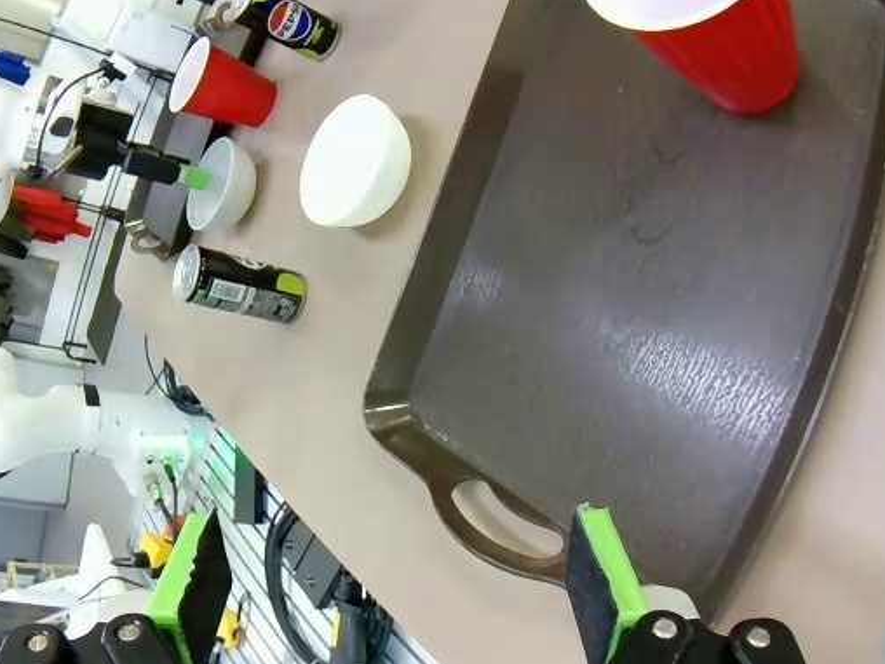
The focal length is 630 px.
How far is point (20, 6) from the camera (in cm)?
324.2
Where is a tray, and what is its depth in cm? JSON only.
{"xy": [617, 328], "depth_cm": 33.9}
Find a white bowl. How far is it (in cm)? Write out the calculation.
Position in the image: (358, 155)
Edge pixels: (337, 225), (379, 99)
Apparent size = √((379 − 337)² + (225 − 99)²) = 133 px
Real size ≈ 10.5 cm
Depth = focal length × real size / apparent size = 630 × 10.5 / 133 = 49.7 cm
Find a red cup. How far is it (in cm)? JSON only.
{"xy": [215, 86], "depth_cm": 66.9}
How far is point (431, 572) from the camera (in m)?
0.41
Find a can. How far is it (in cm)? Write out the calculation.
Position in the image: (223, 281)
Edge pixels: (176, 270), (303, 301)
Apparent size = √((303 − 176)² + (301 − 270)²) = 131 px
Real size ≈ 12.1 cm
Depth = focal length × real size / apparent size = 630 × 12.1 / 131 = 58.2 cm
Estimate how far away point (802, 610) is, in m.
0.23
